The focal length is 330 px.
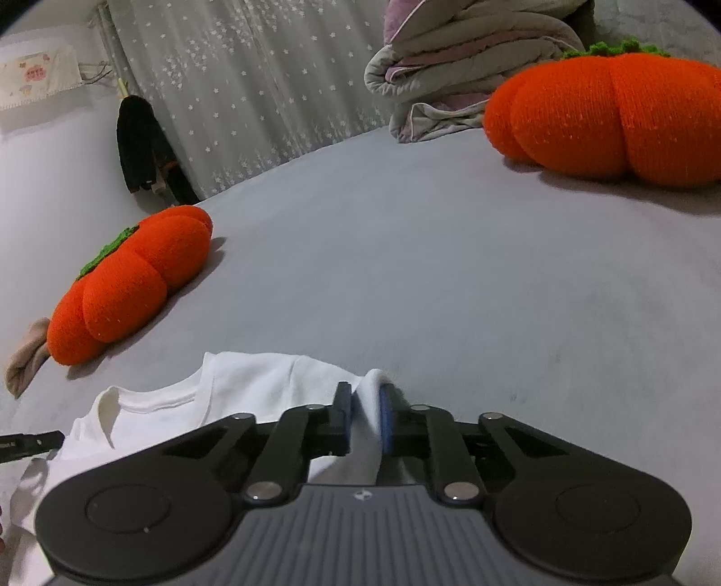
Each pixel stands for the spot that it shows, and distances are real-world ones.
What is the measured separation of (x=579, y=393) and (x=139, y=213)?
2841 millimetres

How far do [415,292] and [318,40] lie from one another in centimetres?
220.3

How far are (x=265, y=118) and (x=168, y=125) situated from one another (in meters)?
0.813

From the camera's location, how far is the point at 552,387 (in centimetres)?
13.2

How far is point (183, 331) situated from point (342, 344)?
21.1 centimetres

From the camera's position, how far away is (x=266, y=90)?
1823mm

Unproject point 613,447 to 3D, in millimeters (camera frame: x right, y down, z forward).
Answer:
(100, 54, 97)

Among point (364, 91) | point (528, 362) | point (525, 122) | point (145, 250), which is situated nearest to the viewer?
point (528, 362)

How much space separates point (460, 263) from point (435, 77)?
0.579 metres

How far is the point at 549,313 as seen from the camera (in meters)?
0.166

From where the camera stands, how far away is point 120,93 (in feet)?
5.700

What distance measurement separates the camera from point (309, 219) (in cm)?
45.0

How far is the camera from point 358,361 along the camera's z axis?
0.196 metres

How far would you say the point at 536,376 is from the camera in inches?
5.55

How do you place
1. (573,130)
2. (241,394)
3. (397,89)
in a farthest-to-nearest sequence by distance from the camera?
(397,89) → (573,130) → (241,394)

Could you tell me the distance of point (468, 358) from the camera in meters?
0.167

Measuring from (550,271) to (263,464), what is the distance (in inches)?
7.80

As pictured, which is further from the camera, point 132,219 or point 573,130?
point 132,219

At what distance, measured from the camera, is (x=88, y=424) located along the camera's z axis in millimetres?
228

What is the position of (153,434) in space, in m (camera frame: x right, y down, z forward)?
(-0.157, 0.091, 0.206)

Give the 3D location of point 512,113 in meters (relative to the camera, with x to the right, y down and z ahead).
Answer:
(0.151, -0.200, 0.270)

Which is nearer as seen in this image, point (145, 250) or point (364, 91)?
point (145, 250)
